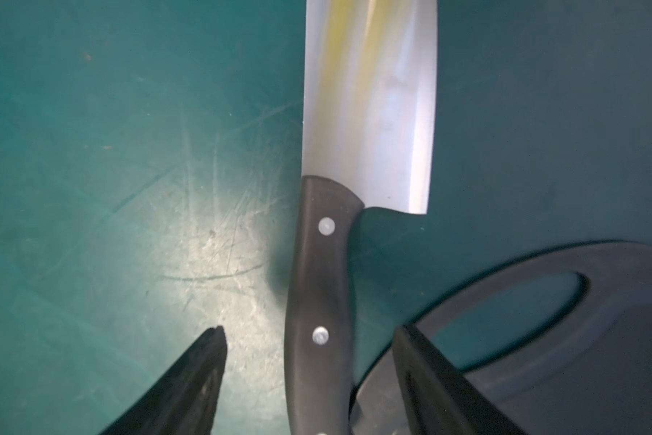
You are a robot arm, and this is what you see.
Input: In the wrist cam view, is the knife @ (370, 49) up or down from where the gripper points, and by how much?
Output: Roughly 4.0 inches up.
Input: Do we move right or left to line up with the knife @ (370, 49)?
Output: The knife @ (370, 49)? right.
Input: how far forward must the claw go to be level with the knife @ (370, 49)
Output: 3.0 inches forward.
